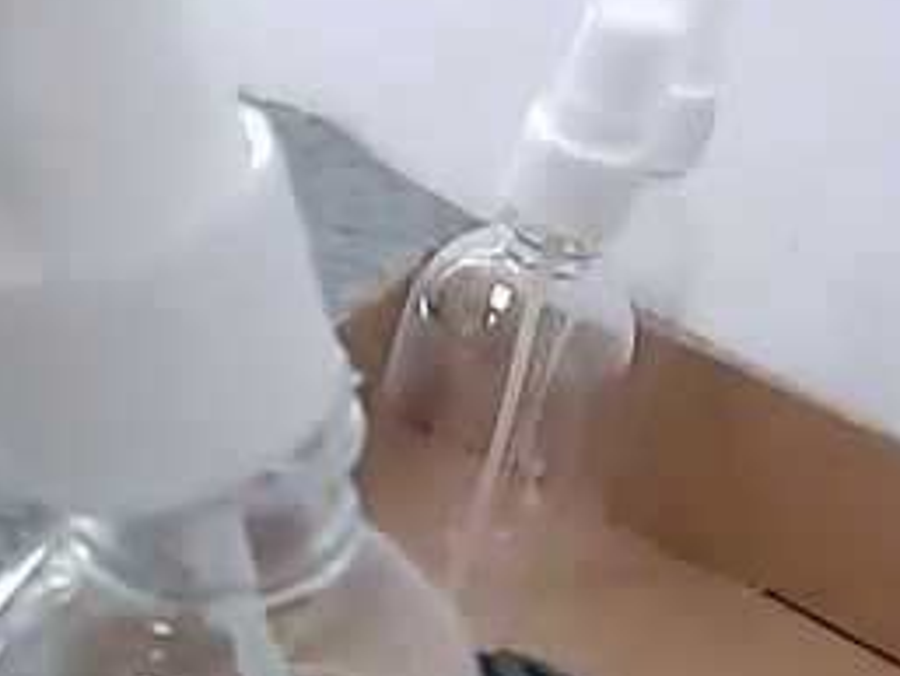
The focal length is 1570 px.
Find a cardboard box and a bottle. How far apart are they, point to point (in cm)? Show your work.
Cardboard box: at (821, 611), depth ≈ 37.6 cm
Bottle: at (516, 330), depth ≈ 28.5 cm
Difference in the image plane ≈ 10.9 cm
Depth difference = 37.6 - 28.5 = 9.1 cm
Distance = sqrt(difference in the image plane^2 + depth difference^2) = sqrt(10.9^2 + 9.1^2) = 14.2 cm
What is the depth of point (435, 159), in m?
0.547
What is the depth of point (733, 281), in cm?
49.5
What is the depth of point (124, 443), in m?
0.095
